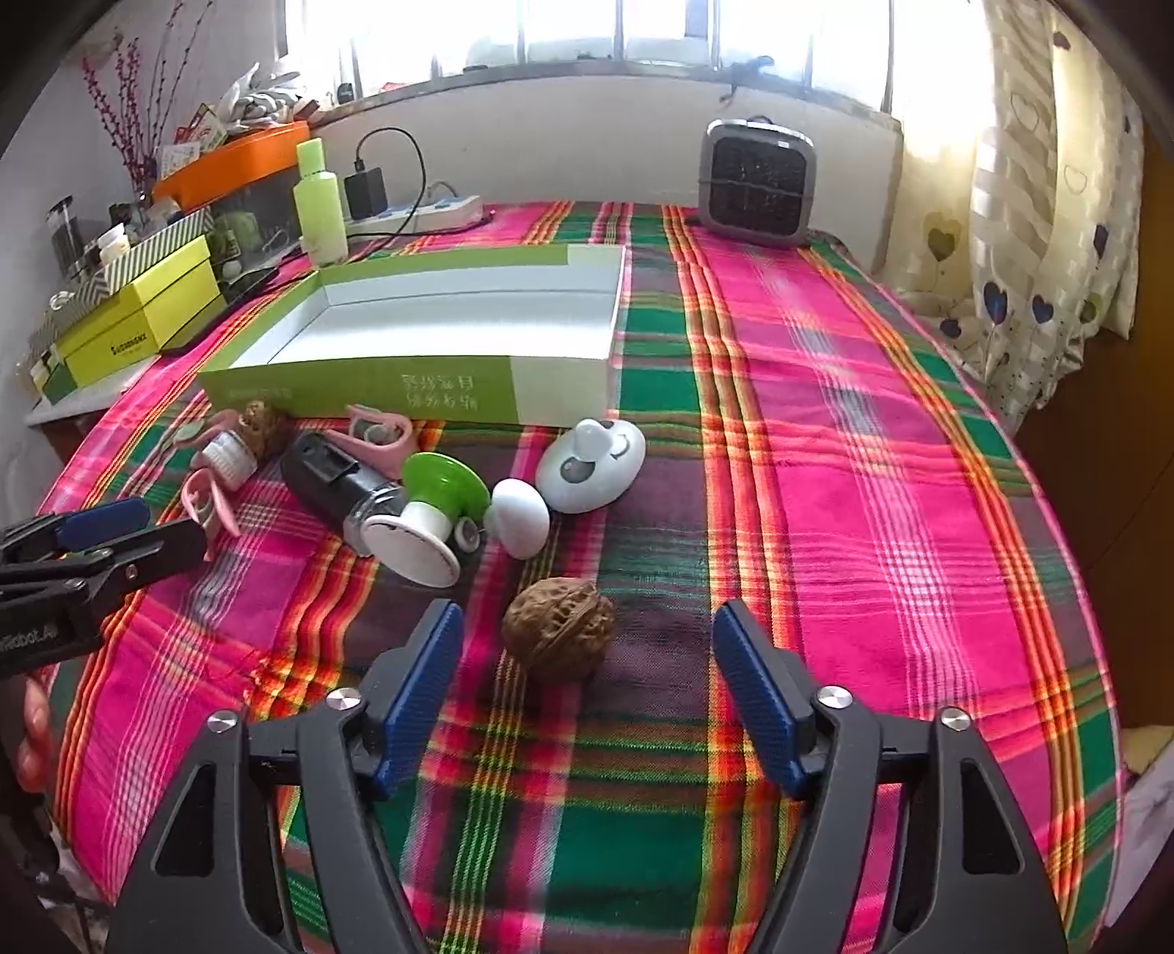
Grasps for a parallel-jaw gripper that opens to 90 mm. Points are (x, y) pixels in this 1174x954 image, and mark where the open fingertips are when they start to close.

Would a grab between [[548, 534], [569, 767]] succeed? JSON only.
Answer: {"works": false, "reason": "blocked"}

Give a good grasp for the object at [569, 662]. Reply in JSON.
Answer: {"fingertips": [[471, 649], [649, 622]]}

